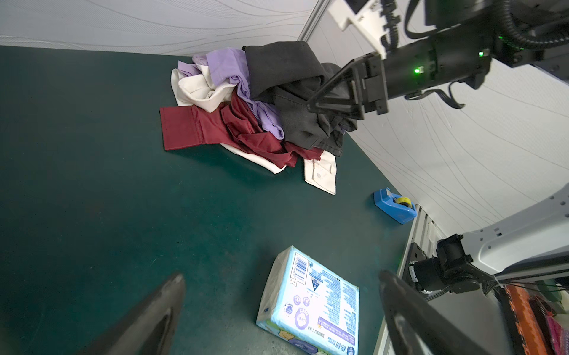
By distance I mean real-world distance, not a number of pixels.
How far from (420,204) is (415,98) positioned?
25.08 inches

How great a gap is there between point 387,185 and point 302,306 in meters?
0.58

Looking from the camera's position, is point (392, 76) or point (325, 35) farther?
point (325, 35)

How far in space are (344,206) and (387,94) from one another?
1.068 ft

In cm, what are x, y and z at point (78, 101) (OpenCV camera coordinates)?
(-31.3, -10.3, 30.5)

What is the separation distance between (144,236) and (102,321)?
87 millimetres

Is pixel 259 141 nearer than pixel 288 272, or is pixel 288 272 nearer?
pixel 288 272

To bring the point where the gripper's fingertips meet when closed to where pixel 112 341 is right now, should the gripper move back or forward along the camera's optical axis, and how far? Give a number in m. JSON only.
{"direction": "back", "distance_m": 0.036}

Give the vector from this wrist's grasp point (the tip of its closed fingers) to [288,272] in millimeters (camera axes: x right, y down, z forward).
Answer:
(10, 81, 187)

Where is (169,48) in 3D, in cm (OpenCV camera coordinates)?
(-26.2, -27.1, 46.1)

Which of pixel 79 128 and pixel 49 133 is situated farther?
pixel 79 128

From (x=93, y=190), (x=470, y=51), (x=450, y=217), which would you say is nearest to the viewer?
(x=470, y=51)

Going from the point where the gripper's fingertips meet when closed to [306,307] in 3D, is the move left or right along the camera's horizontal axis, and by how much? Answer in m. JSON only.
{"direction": "right", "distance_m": 0.033}

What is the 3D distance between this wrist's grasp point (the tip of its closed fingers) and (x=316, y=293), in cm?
22.5

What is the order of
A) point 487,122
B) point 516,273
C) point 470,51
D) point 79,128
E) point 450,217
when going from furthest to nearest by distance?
point 450,217, point 487,122, point 516,273, point 79,128, point 470,51

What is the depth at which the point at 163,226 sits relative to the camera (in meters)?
0.28

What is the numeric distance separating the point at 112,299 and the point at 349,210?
1.563 ft

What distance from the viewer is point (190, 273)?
27.0 centimetres

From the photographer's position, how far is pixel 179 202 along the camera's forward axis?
12.16 inches

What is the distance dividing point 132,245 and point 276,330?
0.701 feet

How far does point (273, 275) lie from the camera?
308 millimetres

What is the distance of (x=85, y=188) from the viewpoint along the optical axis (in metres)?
0.26

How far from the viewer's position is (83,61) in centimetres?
34.0

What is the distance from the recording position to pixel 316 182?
1.635 feet

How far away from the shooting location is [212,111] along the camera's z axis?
1.298 feet

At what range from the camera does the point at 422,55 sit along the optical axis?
8.66 inches

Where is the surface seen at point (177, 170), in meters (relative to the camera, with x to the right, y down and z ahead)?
(-0.175, -0.004, 0.332)
